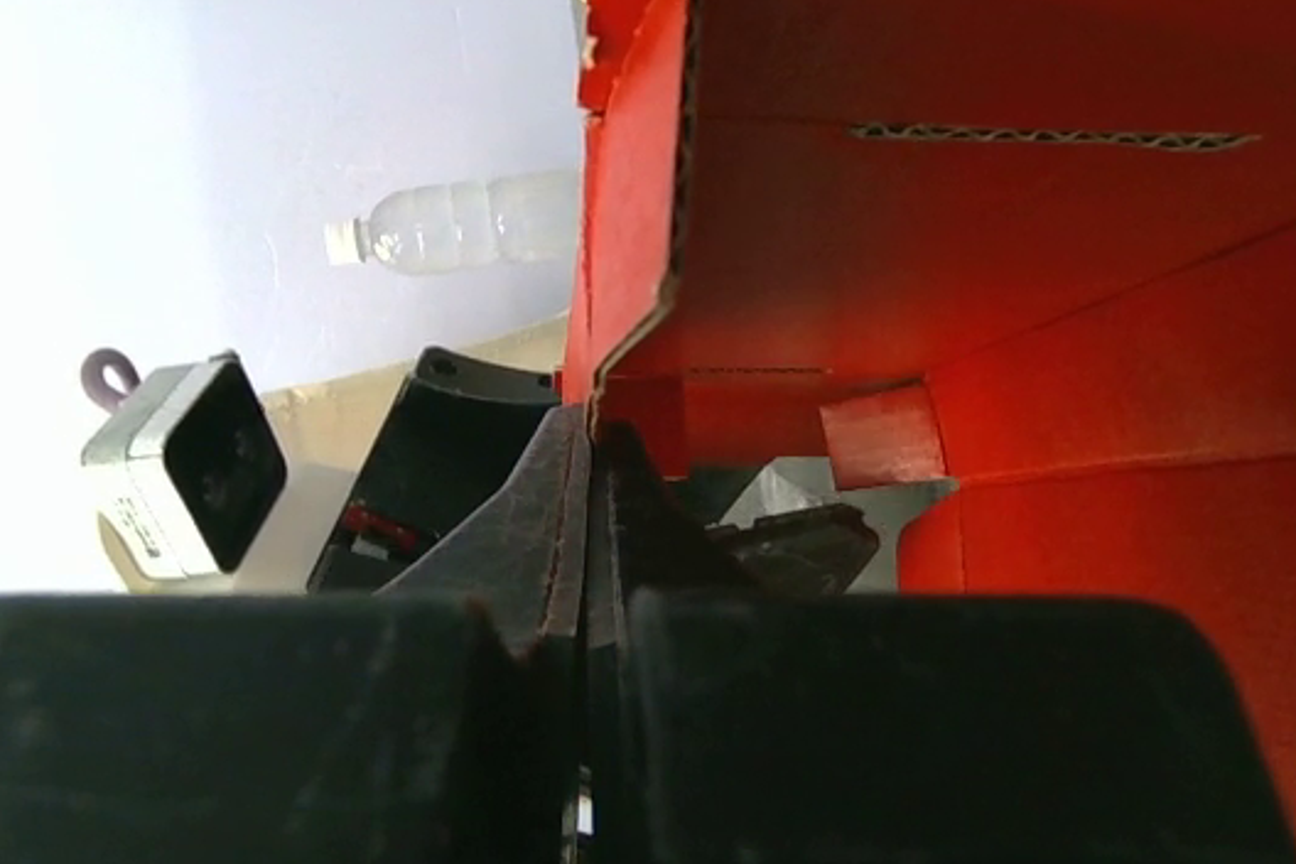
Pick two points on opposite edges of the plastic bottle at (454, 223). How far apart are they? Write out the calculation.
Real size ~ 5.8 cm
Endpoints: (450, 186), (459, 268)
Size in pixels = sqrt((459 - 450)**2 + (268 - 186)**2) = 82 px
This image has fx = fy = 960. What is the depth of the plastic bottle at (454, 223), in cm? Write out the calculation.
Depth = focal length * real size / size in pixels = 960 * 5.8 / 82 = 67.9 cm
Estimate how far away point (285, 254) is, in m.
0.86
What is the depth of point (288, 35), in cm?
87.2
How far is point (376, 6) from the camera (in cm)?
88.1
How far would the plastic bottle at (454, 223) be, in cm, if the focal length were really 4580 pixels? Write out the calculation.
Depth = focal length * real size / size in pixels = 4580 * 5.8 / 82 = 324.0 cm
